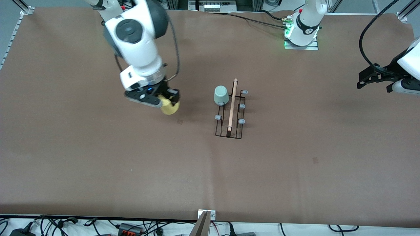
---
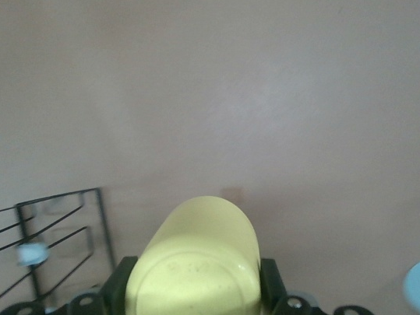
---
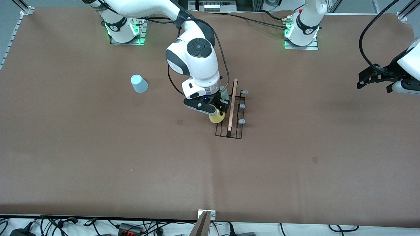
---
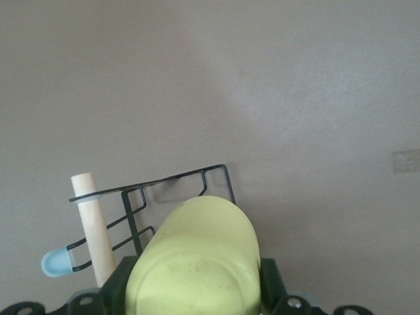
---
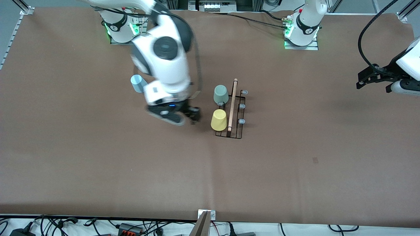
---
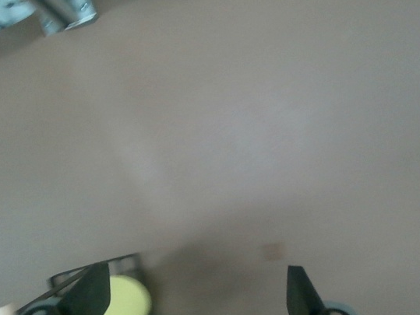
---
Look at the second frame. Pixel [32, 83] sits 45.7 cm from the camera.
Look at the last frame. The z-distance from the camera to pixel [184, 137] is 44.0 cm.
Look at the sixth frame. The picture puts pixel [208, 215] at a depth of 43.0 cm.
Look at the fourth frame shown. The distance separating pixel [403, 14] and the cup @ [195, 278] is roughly 34.2 cm.
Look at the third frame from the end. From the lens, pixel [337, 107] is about 32.2 cm away.
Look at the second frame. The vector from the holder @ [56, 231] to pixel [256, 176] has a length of 31.1 cm.
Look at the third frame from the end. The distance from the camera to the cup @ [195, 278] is 12.1 cm.
